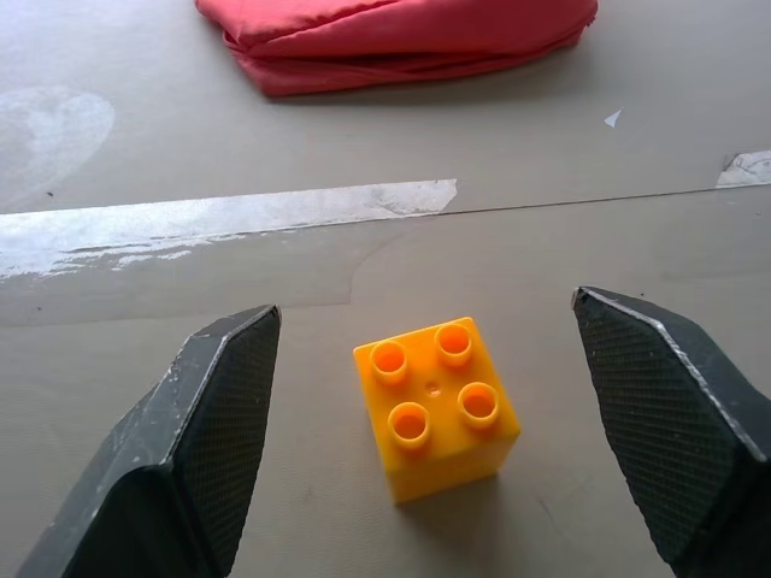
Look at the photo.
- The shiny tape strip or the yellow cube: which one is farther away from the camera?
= shiny tape strip
